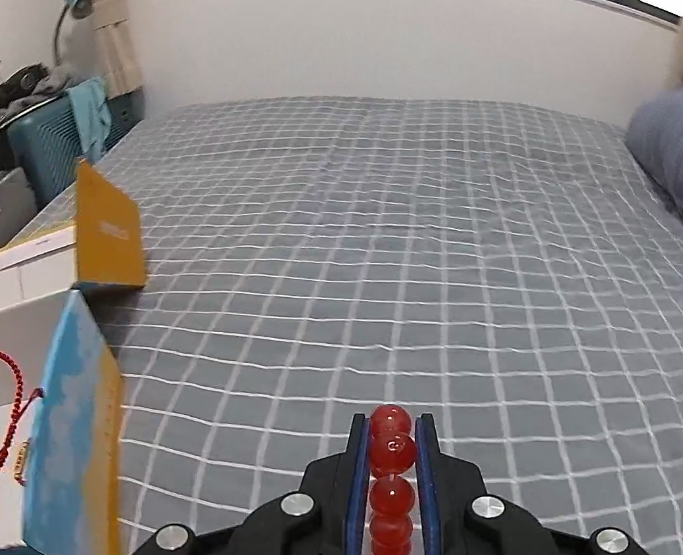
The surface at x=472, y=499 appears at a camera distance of 2.8in.
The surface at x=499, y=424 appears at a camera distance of 12.1in.
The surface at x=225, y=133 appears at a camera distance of 39.5in.
